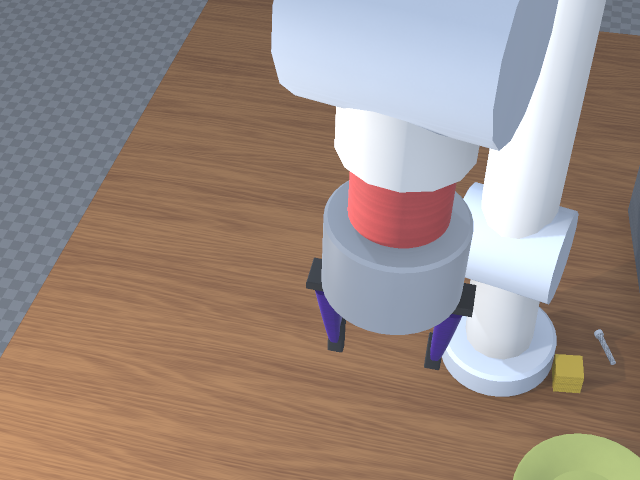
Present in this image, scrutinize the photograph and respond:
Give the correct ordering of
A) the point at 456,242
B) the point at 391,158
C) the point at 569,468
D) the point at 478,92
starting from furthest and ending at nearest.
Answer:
the point at 569,468
the point at 456,242
the point at 391,158
the point at 478,92

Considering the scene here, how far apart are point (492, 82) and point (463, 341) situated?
666mm

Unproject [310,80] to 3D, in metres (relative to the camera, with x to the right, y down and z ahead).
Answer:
(-0.004, -0.069, 0.417)

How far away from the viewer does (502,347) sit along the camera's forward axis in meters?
0.981

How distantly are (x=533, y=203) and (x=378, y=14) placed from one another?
1.625 feet

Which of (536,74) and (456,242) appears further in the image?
(456,242)

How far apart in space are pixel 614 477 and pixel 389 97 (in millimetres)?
652

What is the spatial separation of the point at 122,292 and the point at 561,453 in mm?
521

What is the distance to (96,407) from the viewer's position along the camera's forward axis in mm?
1021

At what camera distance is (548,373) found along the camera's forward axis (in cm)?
102.3

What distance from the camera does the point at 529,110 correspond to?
794 mm

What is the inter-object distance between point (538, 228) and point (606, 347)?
0.236m

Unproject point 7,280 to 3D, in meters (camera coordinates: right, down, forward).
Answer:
(-0.657, 0.085, 2.037)

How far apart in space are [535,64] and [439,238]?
10.5 cm

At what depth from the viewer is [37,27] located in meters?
2.666

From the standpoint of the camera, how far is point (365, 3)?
385 millimetres

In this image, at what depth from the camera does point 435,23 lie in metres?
0.375

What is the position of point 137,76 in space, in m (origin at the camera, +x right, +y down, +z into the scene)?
(-0.470, -0.421, 2.494)

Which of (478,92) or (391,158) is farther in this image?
(391,158)

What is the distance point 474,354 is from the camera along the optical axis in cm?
100.1

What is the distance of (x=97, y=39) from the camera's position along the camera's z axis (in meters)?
2.614

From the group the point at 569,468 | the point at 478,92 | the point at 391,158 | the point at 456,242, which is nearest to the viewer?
the point at 478,92

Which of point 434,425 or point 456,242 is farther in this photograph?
point 434,425
